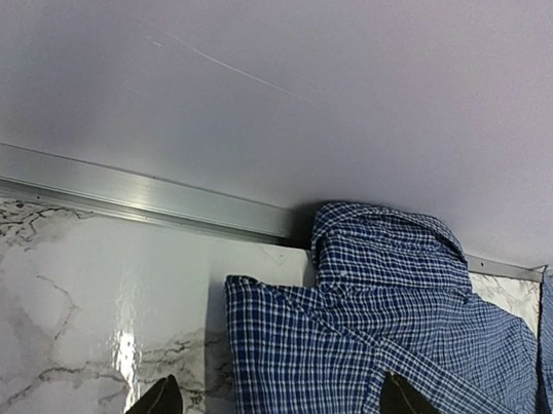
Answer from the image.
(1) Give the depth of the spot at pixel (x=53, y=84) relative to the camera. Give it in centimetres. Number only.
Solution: 11.7
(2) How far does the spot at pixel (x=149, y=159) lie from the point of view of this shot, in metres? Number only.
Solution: 0.170
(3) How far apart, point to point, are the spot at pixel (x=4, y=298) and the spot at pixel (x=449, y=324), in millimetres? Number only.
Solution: 288
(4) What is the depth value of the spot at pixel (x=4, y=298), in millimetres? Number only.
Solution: 113
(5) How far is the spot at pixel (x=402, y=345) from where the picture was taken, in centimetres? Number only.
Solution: 20.3
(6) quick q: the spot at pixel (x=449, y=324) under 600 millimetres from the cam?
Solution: yes
